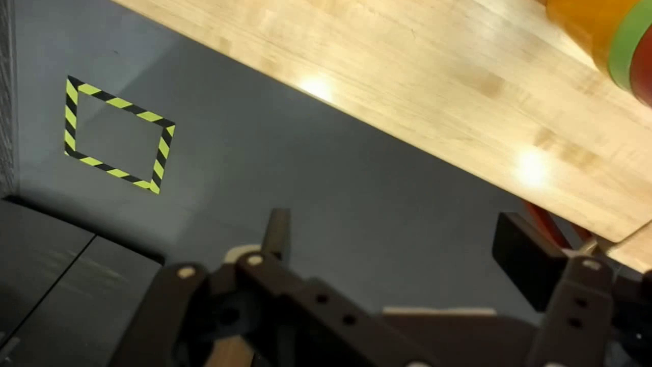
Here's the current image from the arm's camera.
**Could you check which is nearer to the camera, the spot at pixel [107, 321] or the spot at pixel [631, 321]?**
spot at pixel [631, 321]

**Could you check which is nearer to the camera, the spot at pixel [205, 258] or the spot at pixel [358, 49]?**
spot at pixel [358, 49]

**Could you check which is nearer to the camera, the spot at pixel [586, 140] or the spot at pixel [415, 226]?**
spot at pixel [586, 140]

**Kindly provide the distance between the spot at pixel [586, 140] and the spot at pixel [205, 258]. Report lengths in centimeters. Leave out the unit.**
202.7

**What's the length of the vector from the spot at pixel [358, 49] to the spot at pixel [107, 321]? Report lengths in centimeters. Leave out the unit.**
192.2

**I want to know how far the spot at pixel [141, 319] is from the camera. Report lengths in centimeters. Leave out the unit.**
8.6

